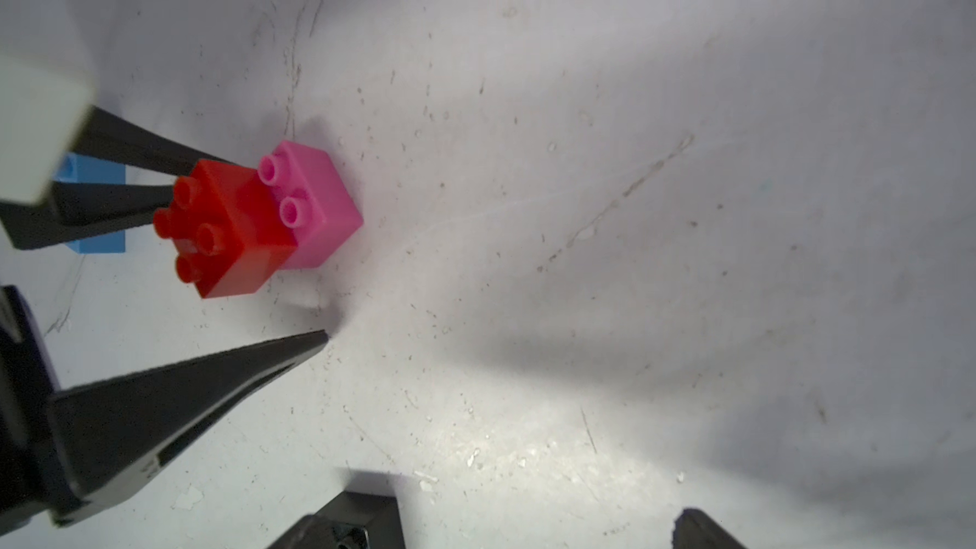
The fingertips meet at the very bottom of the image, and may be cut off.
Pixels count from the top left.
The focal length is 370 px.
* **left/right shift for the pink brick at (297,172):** Left: 7.0 cm
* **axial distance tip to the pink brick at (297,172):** 7.2 cm
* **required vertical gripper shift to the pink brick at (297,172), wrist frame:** Up: 7.4 cm
